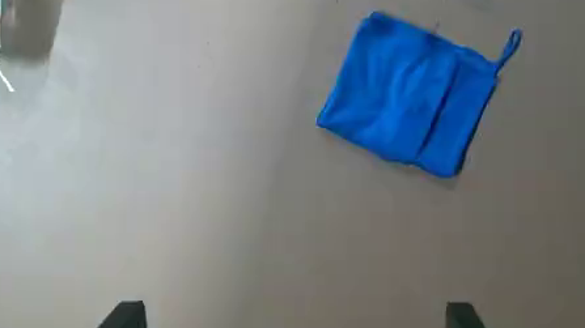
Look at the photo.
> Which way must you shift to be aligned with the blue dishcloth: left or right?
right
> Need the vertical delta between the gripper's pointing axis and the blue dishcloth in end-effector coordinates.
up by 0.049 metres
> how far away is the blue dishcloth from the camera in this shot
0.579 metres
